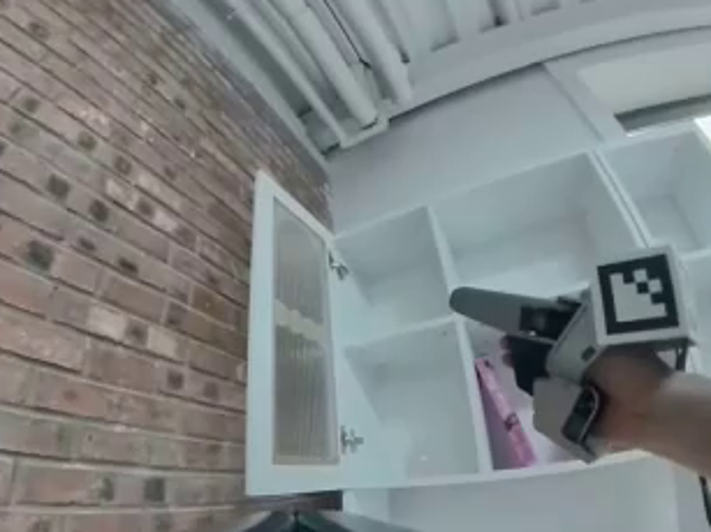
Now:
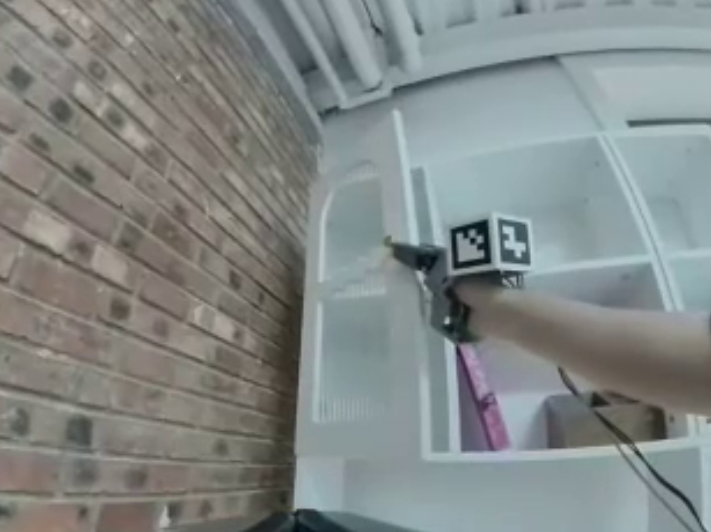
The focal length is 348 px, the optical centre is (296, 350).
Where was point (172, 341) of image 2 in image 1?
[222, 399]
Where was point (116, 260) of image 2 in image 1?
[167, 337]
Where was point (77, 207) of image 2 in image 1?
[128, 296]
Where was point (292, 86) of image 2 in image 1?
[294, 132]
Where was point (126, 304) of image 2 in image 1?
[180, 374]
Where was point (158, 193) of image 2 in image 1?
[193, 268]
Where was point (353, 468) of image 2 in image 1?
[394, 496]
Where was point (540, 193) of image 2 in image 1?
[539, 209]
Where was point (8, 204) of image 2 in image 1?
[70, 306]
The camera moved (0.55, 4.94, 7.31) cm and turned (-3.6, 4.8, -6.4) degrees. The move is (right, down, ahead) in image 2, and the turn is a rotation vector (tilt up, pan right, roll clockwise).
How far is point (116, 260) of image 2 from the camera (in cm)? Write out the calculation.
Match in image 1: (167, 337)
Lens distortion: too large to triangulate
Depth ≈ 47.4 cm
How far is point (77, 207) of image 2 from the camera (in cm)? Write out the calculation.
Match in image 1: (128, 296)
Lens distortion: too large to triangulate
Depth ≈ 41.5 cm
